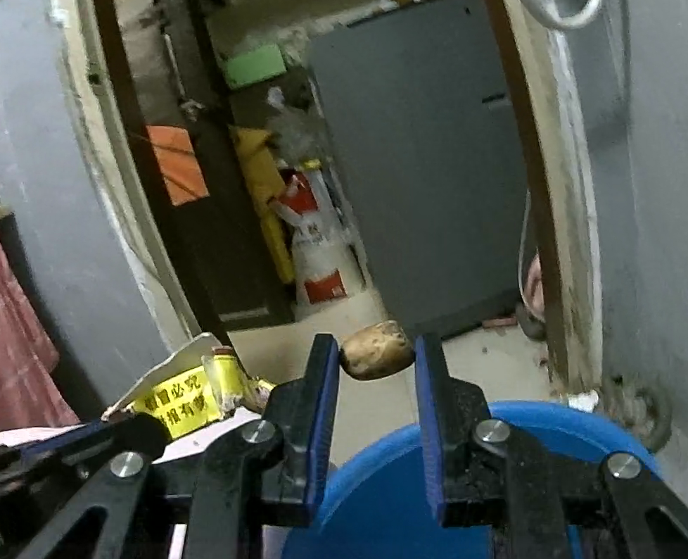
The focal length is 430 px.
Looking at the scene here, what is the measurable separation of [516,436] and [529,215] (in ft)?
3.428

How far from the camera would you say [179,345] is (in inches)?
28.48

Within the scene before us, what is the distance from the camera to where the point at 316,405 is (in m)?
0.090

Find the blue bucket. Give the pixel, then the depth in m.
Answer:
[380,531], 0.349 m

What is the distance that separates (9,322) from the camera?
0.545m

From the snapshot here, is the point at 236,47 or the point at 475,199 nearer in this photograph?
the point at 475,199

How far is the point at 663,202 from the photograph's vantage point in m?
0.535

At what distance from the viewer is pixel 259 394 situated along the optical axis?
15.3 centimetres

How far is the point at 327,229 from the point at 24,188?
1106mm

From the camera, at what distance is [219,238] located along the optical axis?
1.475 m

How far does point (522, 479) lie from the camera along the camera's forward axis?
0.211 feet

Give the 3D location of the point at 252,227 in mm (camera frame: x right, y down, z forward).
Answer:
(-320, -179, 1477)

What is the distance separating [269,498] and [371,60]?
964 millimetres

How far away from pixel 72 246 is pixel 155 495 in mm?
721

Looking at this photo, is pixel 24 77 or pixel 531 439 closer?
pixel 531 439

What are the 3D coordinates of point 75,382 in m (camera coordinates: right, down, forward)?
(-0.542, 0.218, 0.735)

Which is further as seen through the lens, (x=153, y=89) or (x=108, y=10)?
(x=153, y=89)

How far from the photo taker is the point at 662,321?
0.620 metres
